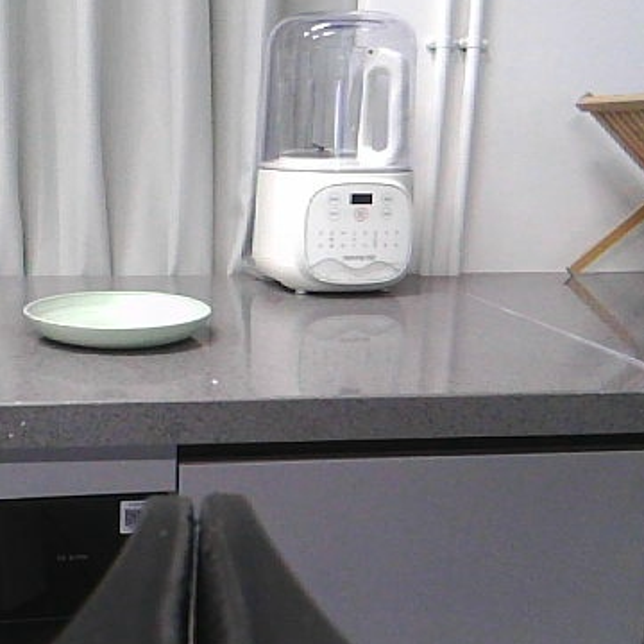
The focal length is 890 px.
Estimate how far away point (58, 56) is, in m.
1.283
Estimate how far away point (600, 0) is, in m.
1.362
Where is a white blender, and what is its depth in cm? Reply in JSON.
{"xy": [331, 231], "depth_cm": 116.8}
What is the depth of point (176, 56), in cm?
128.7
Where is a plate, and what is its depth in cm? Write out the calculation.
Pixel: (117, 313)
Endpoints: (29, 320), (206, 320)
Size in the image = 206 - 29 = 177 px
Real size ≈ 18.0 cm
Distance = focal length · real size / size in the image = 890 · 18.0 / 177 = 90.5 cm
